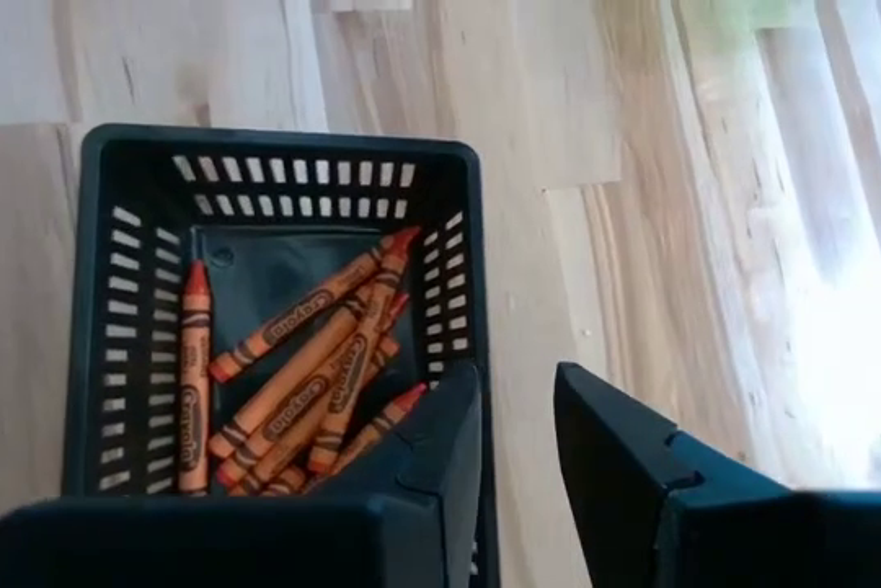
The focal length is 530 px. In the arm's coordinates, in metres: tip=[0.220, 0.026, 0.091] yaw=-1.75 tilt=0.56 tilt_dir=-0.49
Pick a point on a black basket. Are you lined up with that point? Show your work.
Black basket: at (278, 147)
Going straight down, the gripper lands at: (451, 384)
Offset right in the image ≈ -0.061 m
Offset up in the image ≈ 0.070 m
Image right, in the arm's axes = (cos(yaw), sin(yaw)) = (cos(-1.75), sin(-1.75)) = (-0.178, -0.984)
Image up, in the arm's axes = (-sin(yaw), cos(yaw)) = (0.984, -0.178)
Move = offset right × image right + offset up × image up = -0.061 × (-0.178, -0.984) + 0.070 × (0.984, -0.178) = (0.080, 0.048) m
Target = tip + move = (0.220, 0.026) + (0.080, 0.048) = (0.300, 0.074) m
Length of the move = √(0.080² + 0.048²) = 0.093 m
Lined up (within 0.02 m)? 0.093 ≥ 0.02, so no
